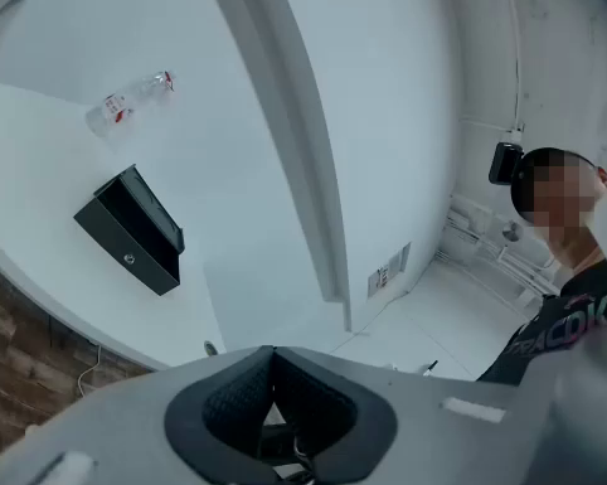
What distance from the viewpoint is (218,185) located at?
68.6cm

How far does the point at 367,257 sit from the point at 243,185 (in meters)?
0.947

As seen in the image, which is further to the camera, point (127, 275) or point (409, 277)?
point (409, 277)

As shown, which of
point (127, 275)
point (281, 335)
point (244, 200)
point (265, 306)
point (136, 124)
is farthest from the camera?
point (281, 335)

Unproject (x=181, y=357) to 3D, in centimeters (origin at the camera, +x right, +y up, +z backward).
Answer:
(-21.9, -21.4, -26.9)

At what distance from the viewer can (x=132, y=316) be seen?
0.687ft

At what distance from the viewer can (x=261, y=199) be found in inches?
32.55

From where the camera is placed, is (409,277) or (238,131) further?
(409,277)

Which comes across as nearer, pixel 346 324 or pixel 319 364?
pixel 319 364

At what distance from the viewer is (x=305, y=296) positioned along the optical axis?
1.388 meters

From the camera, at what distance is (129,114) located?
1.184 feet

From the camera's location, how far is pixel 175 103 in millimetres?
463

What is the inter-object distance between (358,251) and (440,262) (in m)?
2.031

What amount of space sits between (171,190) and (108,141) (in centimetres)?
27.9

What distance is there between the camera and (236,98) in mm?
571

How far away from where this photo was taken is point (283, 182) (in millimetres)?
853

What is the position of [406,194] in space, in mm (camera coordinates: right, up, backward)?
(707, 330, -1257)

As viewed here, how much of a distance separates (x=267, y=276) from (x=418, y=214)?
4.388 feet

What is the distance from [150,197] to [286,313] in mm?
1197

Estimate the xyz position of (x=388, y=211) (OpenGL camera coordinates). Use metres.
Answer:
(0.546, 0.203, -1.202)

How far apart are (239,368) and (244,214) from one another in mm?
798

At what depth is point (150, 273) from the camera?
0.285 m

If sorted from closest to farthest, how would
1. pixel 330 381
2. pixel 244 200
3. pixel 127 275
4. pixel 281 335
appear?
pixel 330 381 → pixel 127 275 → pixel 244 200 → pixel 281 335
